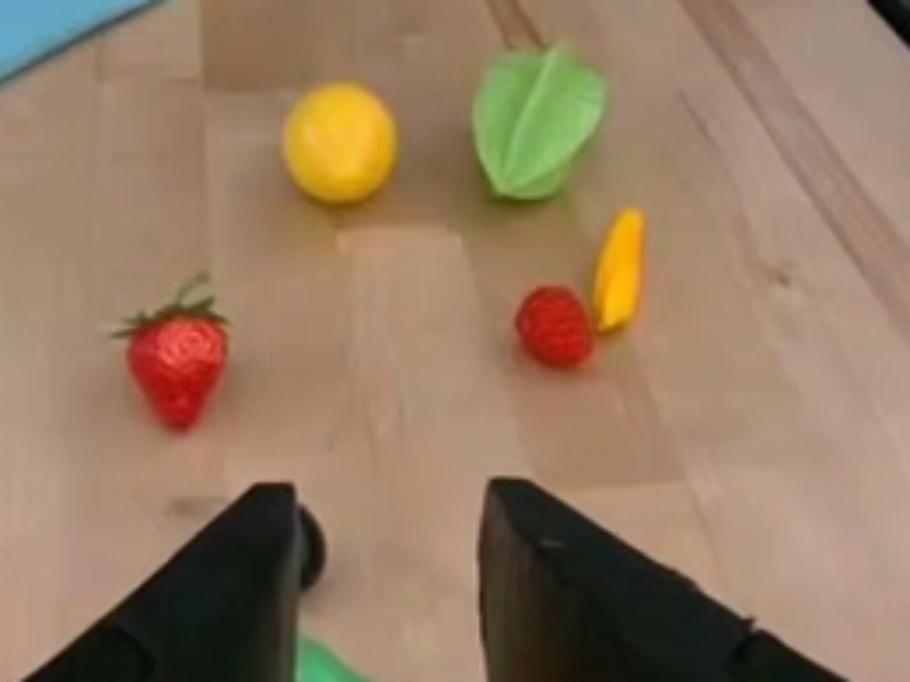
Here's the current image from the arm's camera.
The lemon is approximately 4.0 cm in width.
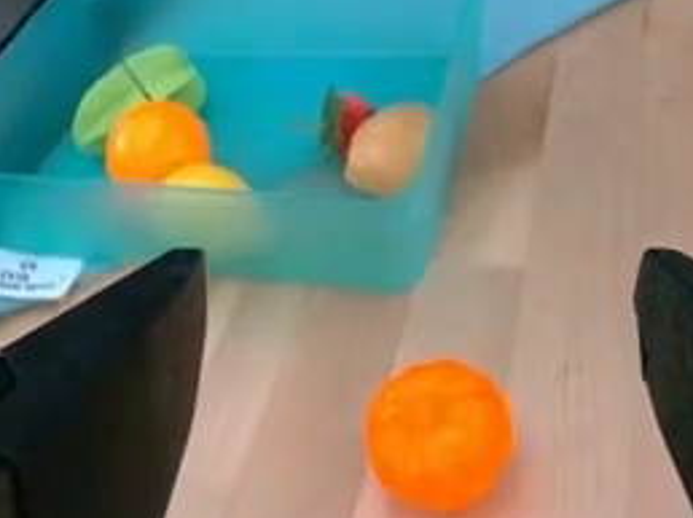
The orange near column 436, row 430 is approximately 5.0 cm in width.
